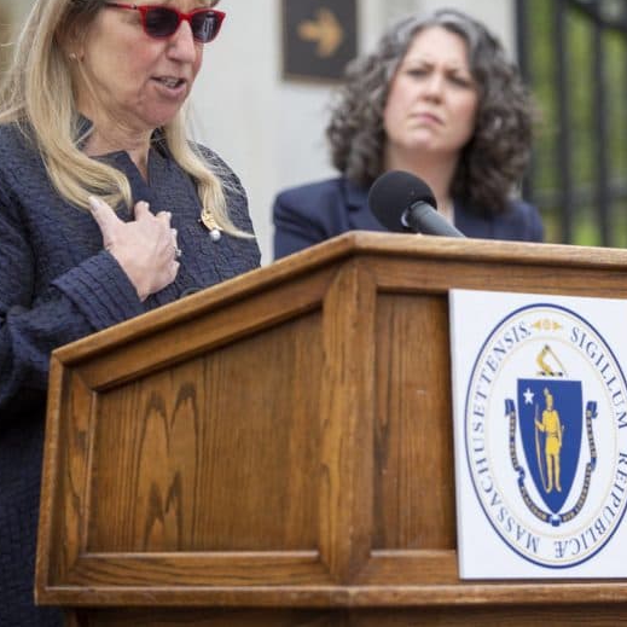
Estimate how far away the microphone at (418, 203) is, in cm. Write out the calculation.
Opposite edges: (371, 187), (464, 236)
Actual size across the line of sight ≈ 16.0 cm
Size in pixels = √((464 − 371)² + (236 − 187)²) = 105 px
Focal length ≈ 1850 px
Depth = focal length × actual size ÷ size in pixels = 1850 × 16.0 ÷ 105 = 281.9 cm
